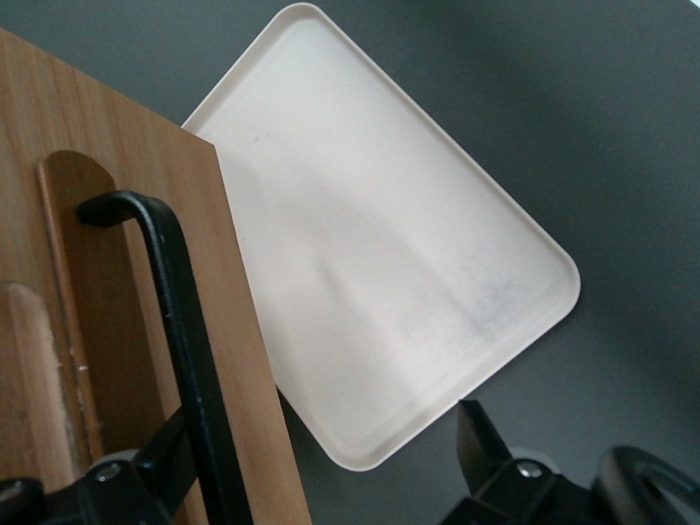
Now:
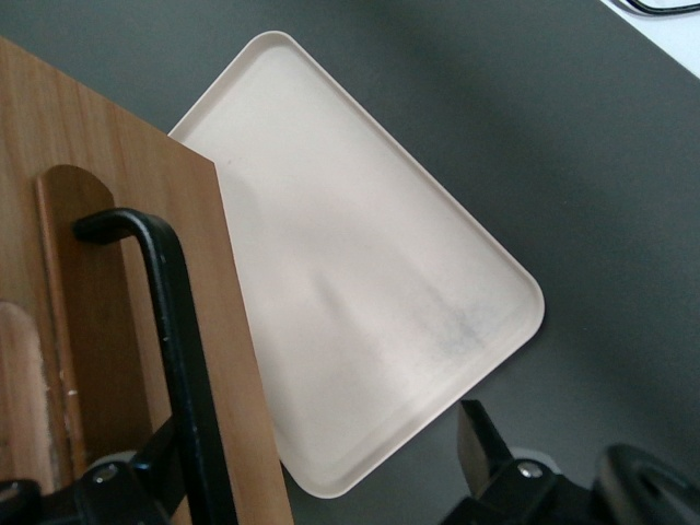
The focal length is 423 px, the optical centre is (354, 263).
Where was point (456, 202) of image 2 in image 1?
[490, 179]
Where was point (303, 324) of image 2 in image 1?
[333, 302]
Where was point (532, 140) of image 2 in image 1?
[570, 114]
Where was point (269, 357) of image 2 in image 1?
[298, 334]
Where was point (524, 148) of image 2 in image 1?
[561, 122]
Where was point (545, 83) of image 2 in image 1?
[585, 54]
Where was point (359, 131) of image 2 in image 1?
[389, 107]
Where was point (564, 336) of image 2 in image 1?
[600, 314]
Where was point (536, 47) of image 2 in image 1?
[577, 16]
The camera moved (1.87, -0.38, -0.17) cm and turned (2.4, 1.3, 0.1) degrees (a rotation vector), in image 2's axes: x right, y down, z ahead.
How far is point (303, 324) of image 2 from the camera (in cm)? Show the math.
Same point in image 1: (333, 302)
Lens distortion: small
Without the rotation = (333, 302) rotated by (-2.4, -1.3, -0.1) degrees = (323, 320)
Shift in x = 323 - 303 = 20 px
Pixels from centre = 323 - 354 = -31 px
Depth = (focal length * move right - pixels from centre * move ahead) / shift = (423 * 1.87 - (-31) * (-0.17)) / 20 = (791.01 - 5.27) / 20 = 785.74 / 20 = 39.3 cm
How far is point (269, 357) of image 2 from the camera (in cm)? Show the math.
Same point in image 1: (298, 334)
Lens distortion: small
Without the rotation = (298, 334) rotated by (-2.4, -1.3, -0.1) degrees = (288, 353)
Shift in x = 288 - 269 = 19 px
Pixels from centre = 288 - 354 = -66 px
Depth = (focal length * move right - pixels from centre * move ahead) / shift = (423 * 1.87 - (-66) * (-0.17)) / 19 = (791.01 - 11.22) / 19 = 779.79 / 19 = 41.0 cm
